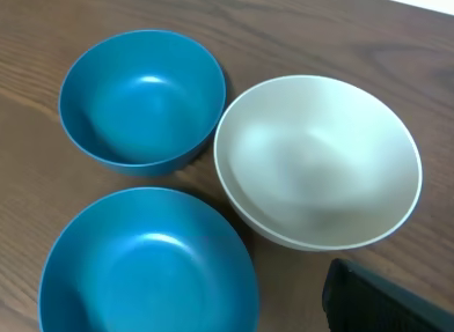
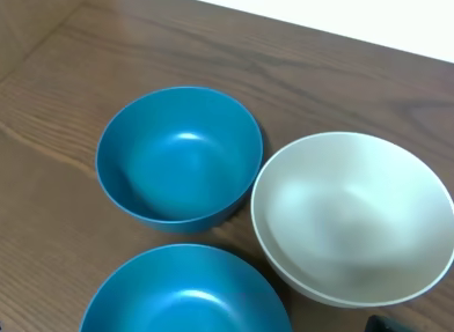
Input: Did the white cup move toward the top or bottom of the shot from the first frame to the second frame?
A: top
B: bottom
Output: B
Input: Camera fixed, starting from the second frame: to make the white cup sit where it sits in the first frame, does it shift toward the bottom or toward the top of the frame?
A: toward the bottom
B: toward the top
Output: B
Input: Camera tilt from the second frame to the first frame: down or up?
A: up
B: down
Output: B
